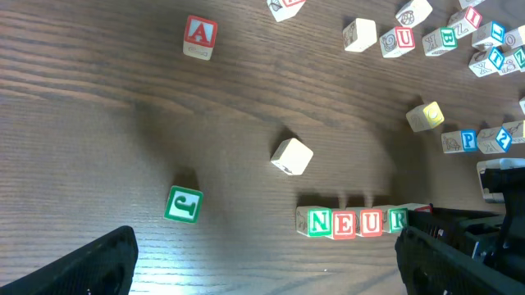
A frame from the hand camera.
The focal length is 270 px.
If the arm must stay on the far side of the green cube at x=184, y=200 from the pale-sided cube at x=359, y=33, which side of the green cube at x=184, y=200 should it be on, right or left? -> Left.
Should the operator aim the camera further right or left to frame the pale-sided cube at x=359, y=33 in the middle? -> Right.
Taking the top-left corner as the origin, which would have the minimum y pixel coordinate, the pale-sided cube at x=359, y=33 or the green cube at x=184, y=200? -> The pale-sided cube.
